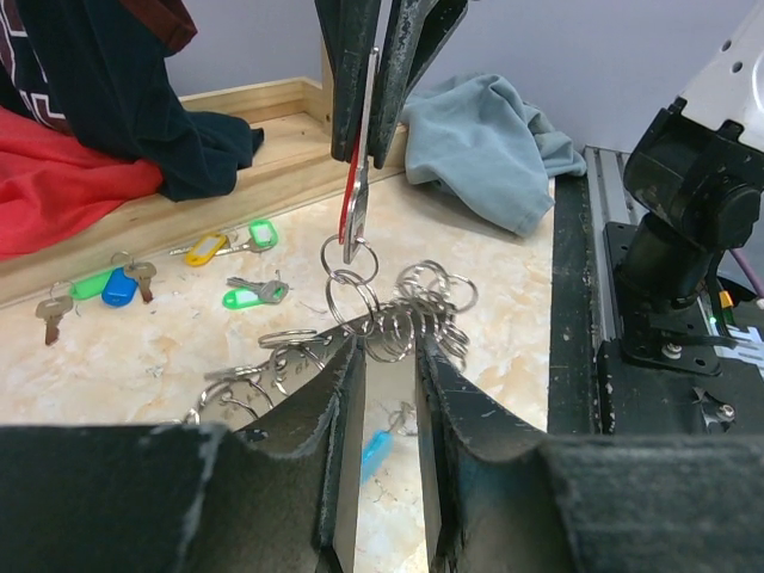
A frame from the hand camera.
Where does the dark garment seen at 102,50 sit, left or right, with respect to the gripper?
left
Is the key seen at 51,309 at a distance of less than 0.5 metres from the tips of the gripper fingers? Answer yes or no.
yes
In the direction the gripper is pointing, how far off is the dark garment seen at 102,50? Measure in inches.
roughly 8.1 inches
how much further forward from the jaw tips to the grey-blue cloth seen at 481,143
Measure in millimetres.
roughly 361 millimetres
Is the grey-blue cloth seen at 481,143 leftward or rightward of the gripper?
right
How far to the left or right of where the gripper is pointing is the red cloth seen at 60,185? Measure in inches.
9.9 inches left
